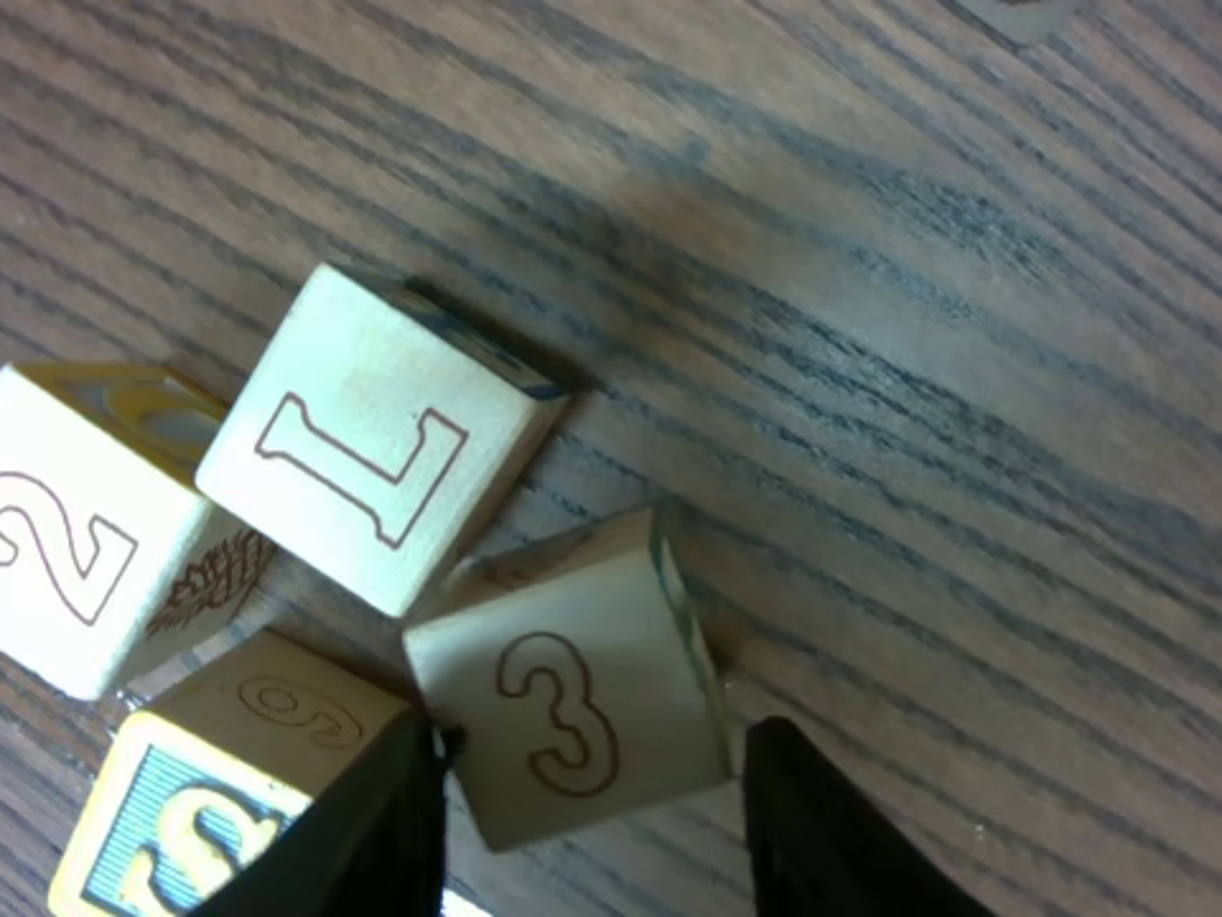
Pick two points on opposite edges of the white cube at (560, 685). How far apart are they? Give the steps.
True span ≈ 3.0 cm
Opposite edges: (444, 724), (700, 640)
Span in the image = √((700 - 444)² + (724 - 640)²) = 269 px
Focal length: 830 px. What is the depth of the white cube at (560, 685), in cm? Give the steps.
Distance from the camera = focal length · true span / span in the image = 830 · 3.0 / 269 = 9.3 cm
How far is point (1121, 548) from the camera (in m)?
0.12
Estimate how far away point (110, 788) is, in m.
0.10
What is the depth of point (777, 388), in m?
0.12
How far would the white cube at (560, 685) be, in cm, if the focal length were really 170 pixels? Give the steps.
Distance from the camera = focal length · true span / span in the image = 170 · 3.0 / 269 = 1.9 cm
